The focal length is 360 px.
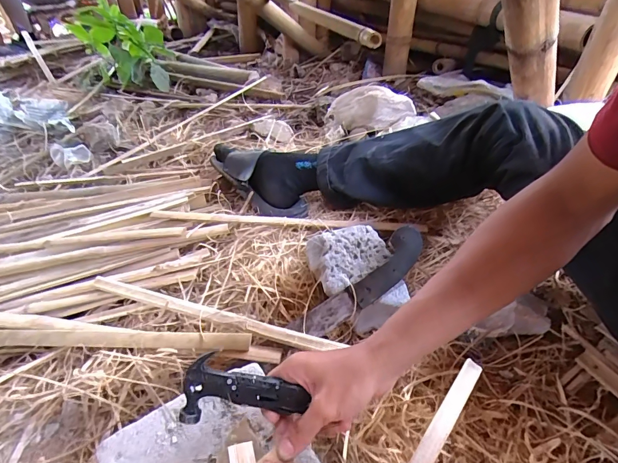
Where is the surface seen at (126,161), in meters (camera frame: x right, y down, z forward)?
(-0.466, -0.178, 0.930)

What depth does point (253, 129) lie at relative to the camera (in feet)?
3.461

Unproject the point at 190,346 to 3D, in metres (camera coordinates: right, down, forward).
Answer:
(-0.166, 0.161, 0.509)

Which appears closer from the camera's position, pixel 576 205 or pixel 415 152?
pixel 576 205

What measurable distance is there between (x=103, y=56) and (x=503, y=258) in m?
1.913

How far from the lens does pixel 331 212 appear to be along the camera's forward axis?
0.714 meters

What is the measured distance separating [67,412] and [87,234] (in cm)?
33.3

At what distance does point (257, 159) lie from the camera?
0.740m

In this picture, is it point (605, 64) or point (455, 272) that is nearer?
point (455, 272)

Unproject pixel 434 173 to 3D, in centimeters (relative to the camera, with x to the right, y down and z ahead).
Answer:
(22.1, -10.2, 63.3)

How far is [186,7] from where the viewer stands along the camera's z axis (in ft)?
6.347

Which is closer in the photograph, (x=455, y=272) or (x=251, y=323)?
(x=455, y=272)

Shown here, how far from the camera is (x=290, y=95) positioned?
131.6cm

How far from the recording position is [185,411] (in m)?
0.358

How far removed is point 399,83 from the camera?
136.2 cm

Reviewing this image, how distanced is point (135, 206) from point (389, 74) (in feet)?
3.462

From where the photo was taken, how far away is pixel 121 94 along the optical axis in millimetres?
1423

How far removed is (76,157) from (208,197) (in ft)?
1.655

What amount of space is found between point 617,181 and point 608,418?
31.6 centimetres

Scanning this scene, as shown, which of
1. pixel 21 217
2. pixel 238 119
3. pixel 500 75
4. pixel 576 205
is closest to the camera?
pixel 576 205

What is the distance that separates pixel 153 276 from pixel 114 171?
0.446m

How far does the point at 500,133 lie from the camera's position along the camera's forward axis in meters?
0.583

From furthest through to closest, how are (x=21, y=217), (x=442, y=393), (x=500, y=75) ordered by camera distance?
(x=500, y=75) > (x=21, y=217) > (x=442, y=393)
